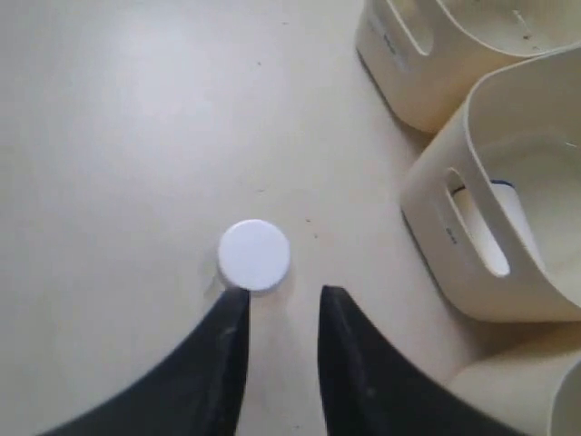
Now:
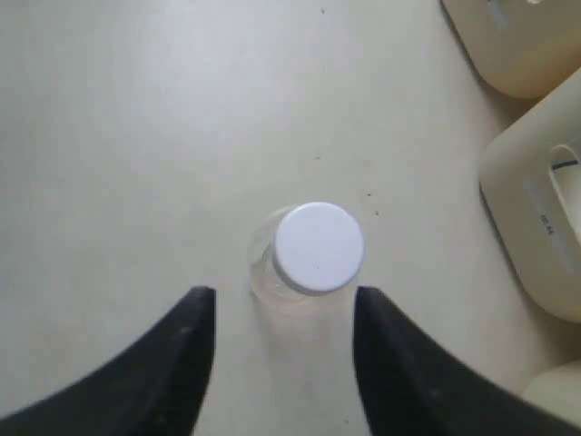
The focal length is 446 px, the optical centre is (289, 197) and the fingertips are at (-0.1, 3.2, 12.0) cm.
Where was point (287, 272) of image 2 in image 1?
[228, 278]
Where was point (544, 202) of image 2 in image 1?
[447, 218]
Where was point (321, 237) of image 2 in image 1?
[255, 248]
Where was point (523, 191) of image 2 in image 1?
[431, 210]
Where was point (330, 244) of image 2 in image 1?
[263, 253]
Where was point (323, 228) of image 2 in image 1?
[257, 241]
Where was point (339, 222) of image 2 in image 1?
[269, 235]
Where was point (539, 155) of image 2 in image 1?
[438, 179]
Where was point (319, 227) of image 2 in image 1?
[253, 240]
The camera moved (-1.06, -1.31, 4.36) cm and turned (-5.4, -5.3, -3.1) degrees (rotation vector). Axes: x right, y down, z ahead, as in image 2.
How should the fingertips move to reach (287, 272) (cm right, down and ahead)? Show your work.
Same point in image 1: (228, 278)
Lens distortion: small
With the camera's turn undone = (228, 278) rotated by (5.4, 5.3, 3.1) degrees = (267, 232)
Shift in y = 232 - 272 = -40 px
Pixels from centre = 232 - 197 = 35 px
Depth = (focal length * move down - pixels from centre * move ahead) / shift = (446 * (-1.31) - 35 * 4.36) / (-40) = (-584.26 - 152.6) / (-40) = -736.86 / (-40) = 18.4 cm
Right of the camera = (x - centre x) * depth / focal length = (287 - 289) * 18.4 / 446 = -0.1 cm
Down from the camera = (y - centre y) * depth / focal length = (272 - 197) * 18.4 / 446 = 3.1 cm
From the fingertips = (right, down, depth) - fingertips = (-0.1, 3.1, 18.4) - (-0.1, 3.2, 12.0) = (0.0, -0.1, 6.4) cm
Between the fingers? no
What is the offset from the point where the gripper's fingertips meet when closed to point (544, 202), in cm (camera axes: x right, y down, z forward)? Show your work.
Same point in image 1: (447, 218)
Lens distortion: small
With the camera's turn undone = (447, 218) rotated by (5.4, 5.3, 3.1) degrees = (495, 186)
Shift in x = 495 - 544 = -49 px
Pixels from centre = 495 - 289 = 206 px
Depth = (focal length * move right - pixels from centre * move ahead) / shift = (446 * (-1.06) - 206 * 4.36) / (-49) = (-472.76 - 898.16) / (-49) = -1370.92 / (-49) = 28.0 cm
Right of the camera ≈ 15.8 cm
Down from the camera ≈ 0.3 cm
From the fingertips = (right, down, depth) - fingertips = (15.8, 0.3, 28.0) - (-0.1, 3.2, 12.0) = (15.9, -2.9, 16.0) cm
Between the fingers? no
